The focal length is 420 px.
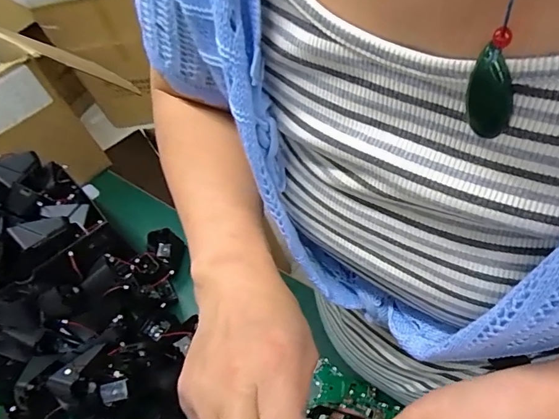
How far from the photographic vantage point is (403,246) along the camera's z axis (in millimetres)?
204

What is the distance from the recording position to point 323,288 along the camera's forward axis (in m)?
0.275

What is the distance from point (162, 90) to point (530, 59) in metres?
0.290

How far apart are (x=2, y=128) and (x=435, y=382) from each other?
0.706 metres

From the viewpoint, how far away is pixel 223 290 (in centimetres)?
24.9

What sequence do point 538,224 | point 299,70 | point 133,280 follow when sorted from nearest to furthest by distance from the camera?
point 538,224 → point 299,70 → point 133,280

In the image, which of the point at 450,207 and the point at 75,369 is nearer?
the point at 450,207

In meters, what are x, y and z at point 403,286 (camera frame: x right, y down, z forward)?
(0.068, 0.042, 0.216)

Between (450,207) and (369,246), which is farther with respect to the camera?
(369,246)

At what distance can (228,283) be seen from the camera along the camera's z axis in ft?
0.818

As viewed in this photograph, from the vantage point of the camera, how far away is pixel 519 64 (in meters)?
0.130

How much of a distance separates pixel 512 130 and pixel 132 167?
1.112 m

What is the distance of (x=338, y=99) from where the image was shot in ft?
0.640

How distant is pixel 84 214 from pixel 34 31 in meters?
1.769

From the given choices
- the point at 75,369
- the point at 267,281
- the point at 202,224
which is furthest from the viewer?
the point at 75,369

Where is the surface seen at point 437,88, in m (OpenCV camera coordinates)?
(0.061, -0.046, 0.156)

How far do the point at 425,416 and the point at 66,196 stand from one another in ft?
2.183

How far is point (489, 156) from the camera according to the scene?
0.153 meters

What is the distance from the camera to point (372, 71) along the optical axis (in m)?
0.174

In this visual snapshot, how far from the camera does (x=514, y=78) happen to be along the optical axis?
0.436 ft

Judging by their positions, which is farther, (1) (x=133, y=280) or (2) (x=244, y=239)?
(1) (x=133, y=280)

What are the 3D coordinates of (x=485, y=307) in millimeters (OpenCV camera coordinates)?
(100, 47, 184)

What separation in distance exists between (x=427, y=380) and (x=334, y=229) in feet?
0.518
